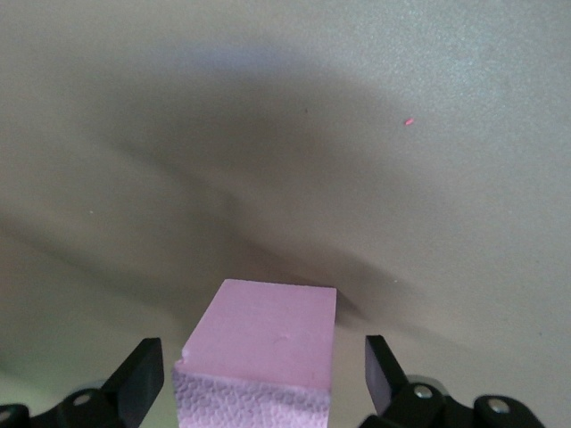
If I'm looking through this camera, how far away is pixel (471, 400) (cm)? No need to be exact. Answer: 19 cm
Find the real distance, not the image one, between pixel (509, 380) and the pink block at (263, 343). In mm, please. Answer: 138 mm
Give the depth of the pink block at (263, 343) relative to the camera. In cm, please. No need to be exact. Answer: 13 cm
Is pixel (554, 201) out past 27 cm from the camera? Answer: No
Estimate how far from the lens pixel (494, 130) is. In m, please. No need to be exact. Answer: 0.14 m
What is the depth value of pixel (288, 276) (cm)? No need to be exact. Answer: 18 cm
